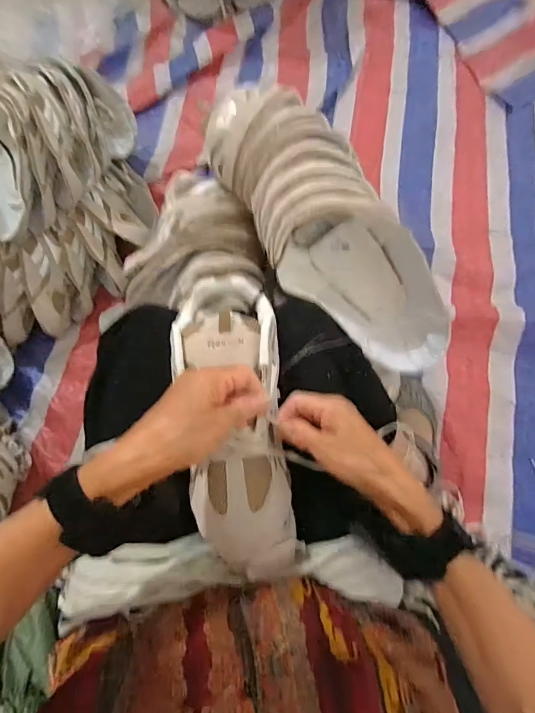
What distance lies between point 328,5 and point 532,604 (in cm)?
133.8

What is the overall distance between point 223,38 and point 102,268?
681 millimetres

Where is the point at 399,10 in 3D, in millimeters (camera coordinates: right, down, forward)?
(338, -897, 964)

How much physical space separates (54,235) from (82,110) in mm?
236

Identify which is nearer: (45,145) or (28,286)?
(45,145)

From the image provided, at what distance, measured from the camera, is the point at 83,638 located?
38.3 centimetres

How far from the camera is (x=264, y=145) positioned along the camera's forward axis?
0.49m

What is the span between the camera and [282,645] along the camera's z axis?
32.5 centimetres

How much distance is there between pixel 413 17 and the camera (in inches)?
37.89

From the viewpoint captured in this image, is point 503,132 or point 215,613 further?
point 503,132

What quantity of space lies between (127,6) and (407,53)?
29.77 inches

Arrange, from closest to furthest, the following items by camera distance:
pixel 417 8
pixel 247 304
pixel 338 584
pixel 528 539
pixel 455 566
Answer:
pixel 455 566 < pixel 338 584 < pixel 247 304 < pixel 528 539 < pixel 417 8

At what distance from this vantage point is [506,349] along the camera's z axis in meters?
0.78

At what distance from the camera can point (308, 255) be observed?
1.762ft

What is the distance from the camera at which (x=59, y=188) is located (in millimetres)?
683

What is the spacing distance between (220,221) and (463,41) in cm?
88.0

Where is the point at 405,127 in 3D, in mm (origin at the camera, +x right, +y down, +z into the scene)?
(320, -541, 909)

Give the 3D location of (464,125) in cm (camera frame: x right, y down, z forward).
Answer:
(44.4, -53.2, 89.0)

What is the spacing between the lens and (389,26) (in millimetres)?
959

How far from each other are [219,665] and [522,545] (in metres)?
0.58

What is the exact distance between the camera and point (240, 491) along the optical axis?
366mm

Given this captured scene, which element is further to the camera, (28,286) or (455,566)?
(28,286)

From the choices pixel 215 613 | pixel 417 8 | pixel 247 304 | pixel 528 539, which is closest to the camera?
pixel 215 613
